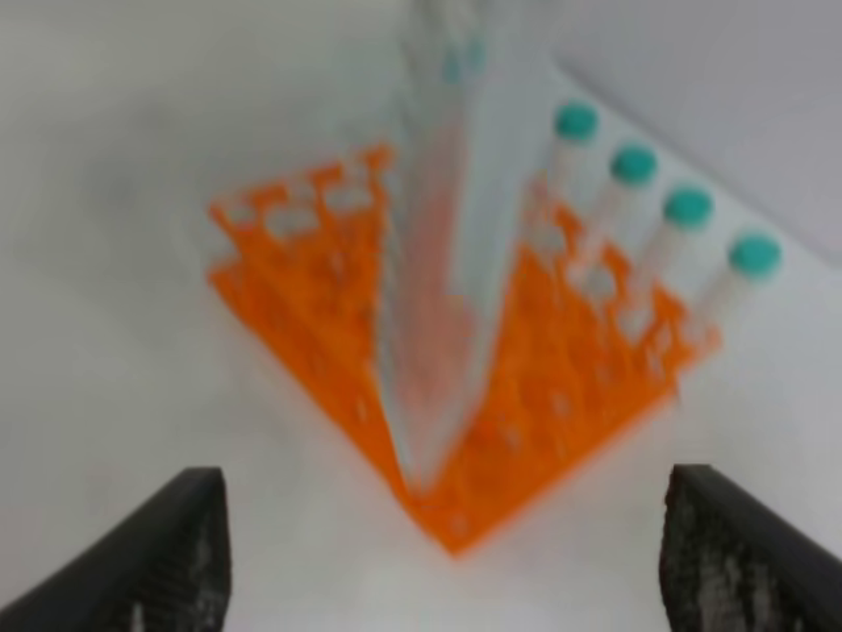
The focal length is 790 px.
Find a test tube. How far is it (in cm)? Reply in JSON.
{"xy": [636, 163], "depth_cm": 37.3}
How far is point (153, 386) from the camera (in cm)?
37.1
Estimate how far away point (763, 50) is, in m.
0.51
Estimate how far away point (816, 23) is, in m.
0.48
